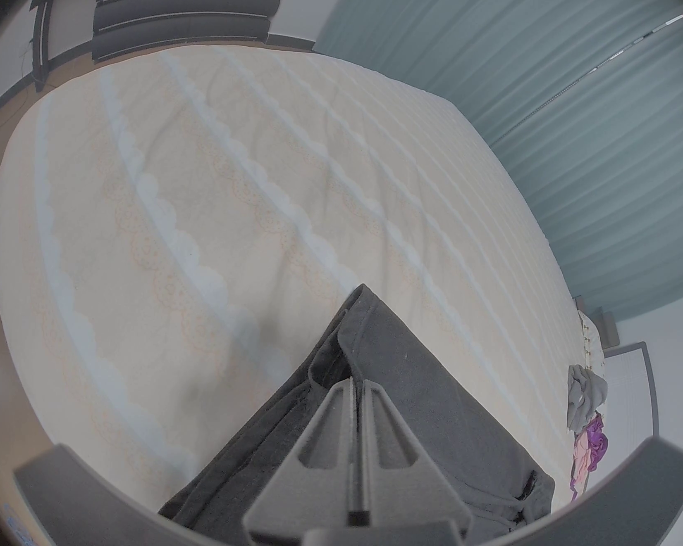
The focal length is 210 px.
What is the distance between the camera and the point at (318,298)? Reply in plain English.
144 millimeters, roughly.
Determine the additional camera distance of the point at (517,394) over the point at (171,355). Reply in plain English.
Around 132 millimeters deeper.
Which one is closer to the lens, the point at (362,295) or the point at (259,109), in this image? Reply in plain English.
The point at (362,295) is in front.
So how far away from us is the point at (375,198) in this picture? Reply in plain English.
210 millimeters, roughly.
Judging from the image, how far is the point at (375,198) from the point at (517,394)? Reply in plain English.
About 336 millimeters, straight-line.
